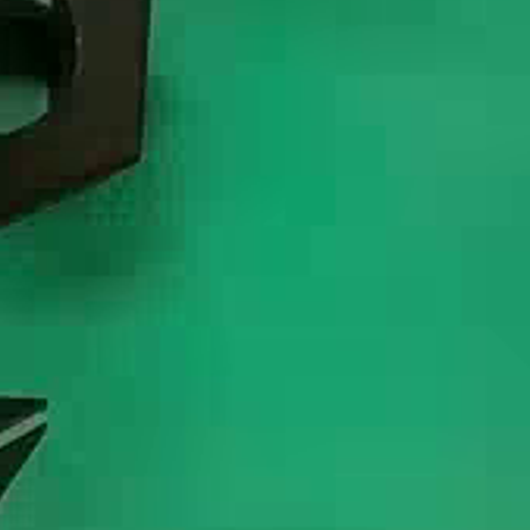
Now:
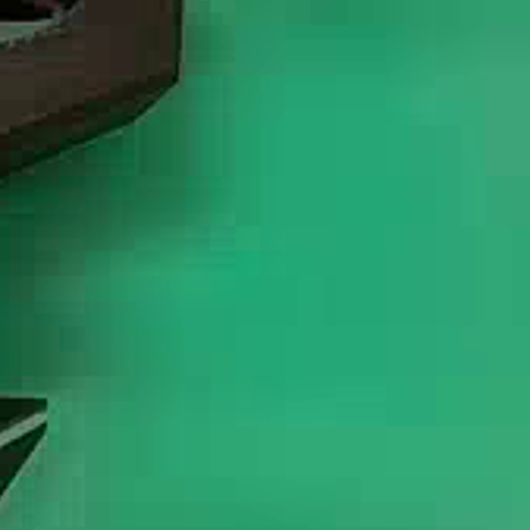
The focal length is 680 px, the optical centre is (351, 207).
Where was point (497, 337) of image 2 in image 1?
[404, 338]
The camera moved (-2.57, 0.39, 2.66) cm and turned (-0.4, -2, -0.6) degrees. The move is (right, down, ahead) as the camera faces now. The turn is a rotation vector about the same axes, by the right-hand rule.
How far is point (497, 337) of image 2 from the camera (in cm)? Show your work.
Match in image 1: (404, 338)
Lens distortion: small
Without the rotation = (404, 338) rotated by (0.4, 2, 0.6) degrees = (427, 334)
Parallax in x = 427 - 497 = -70 px
Pixels from centre = 427 - 351 = 76 px
Depth = (focal length * move right - pixels from centre * move ahead) / parallax = (680 * (-2.57) - 76 * 2.66) / (-70) = (-1747.6 - 202.16) / (-70) = -1949.76 / (-70) = 27.9 cm
